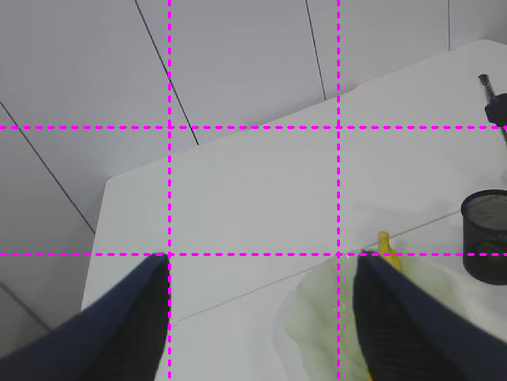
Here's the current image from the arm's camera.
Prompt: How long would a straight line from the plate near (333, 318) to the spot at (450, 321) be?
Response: 509mm.

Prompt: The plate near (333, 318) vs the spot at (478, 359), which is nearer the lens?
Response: The spot at (478, 359).

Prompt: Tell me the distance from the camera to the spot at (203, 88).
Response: 1058mm.

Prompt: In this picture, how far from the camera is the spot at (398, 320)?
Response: 87mm.

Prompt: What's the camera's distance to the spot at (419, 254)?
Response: 613mm.

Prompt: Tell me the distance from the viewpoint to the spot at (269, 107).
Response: 1131mm.

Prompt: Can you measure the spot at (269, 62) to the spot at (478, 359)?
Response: 1050mm.

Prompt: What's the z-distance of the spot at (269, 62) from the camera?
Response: 1059mm.

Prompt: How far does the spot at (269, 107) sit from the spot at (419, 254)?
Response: 648mm.

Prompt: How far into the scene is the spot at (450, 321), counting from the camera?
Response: 80mm.

